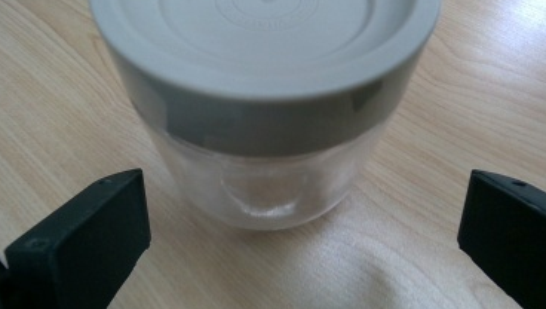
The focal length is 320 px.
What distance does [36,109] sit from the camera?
162 millimetres

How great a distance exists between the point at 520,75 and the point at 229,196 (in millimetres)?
175

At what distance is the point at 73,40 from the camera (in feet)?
0.615

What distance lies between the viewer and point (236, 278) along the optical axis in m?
0.124

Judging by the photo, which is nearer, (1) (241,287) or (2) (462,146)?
(1) (241,287)

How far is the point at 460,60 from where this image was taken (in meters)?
0.185

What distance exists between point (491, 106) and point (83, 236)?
7.49 inches

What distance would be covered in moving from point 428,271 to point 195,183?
0.101 m

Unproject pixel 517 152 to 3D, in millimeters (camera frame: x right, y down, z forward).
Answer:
(118, -1, 155)

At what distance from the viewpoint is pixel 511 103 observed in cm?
17.0

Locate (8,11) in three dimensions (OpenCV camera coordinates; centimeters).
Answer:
(-16.3, -8.8, 20.0)

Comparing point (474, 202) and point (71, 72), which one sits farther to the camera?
point (71, 72)

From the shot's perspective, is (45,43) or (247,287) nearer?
(247,287)

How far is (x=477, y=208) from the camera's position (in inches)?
3.19

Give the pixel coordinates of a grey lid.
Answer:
(264,95)

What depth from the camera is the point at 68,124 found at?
0.517ft

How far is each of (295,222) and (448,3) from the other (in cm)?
18.2

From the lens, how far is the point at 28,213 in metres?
0.134
